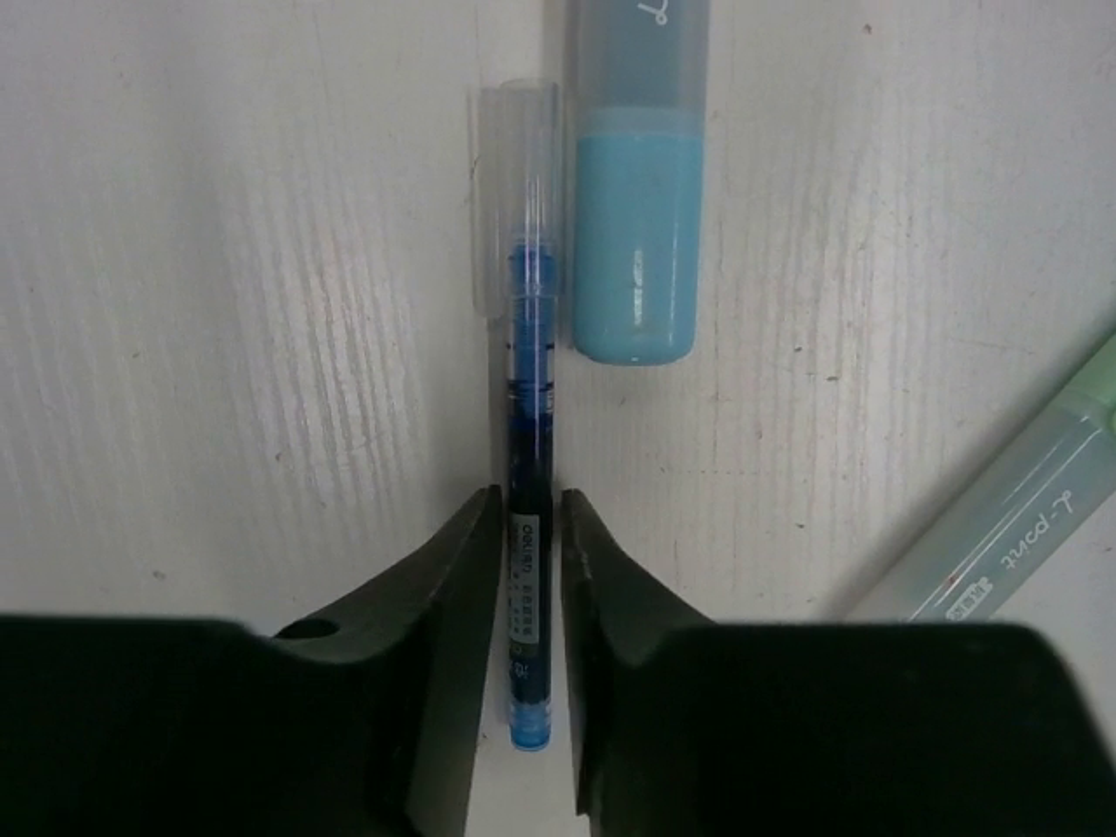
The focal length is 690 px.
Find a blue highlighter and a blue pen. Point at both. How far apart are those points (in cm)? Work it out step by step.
Blue highlighter: pixel (640, 51), depth ≈ 11.8 cm
Blue pen: pixel (529, 147), depth ≈ 13.4 cm
Difference in the image plane ≈ 2.2 cm
Depth difference = 13.4 - 11.8 = 1.6 cm
Total distance = √(difference in the image plane² + depth difference²) = √(2.2² + 1.6²) = 2.7 cm
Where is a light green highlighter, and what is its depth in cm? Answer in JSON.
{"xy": [1052, 478], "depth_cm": 14.6}
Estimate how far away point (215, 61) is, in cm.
12.6
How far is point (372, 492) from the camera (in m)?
0.147
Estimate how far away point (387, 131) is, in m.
0.131
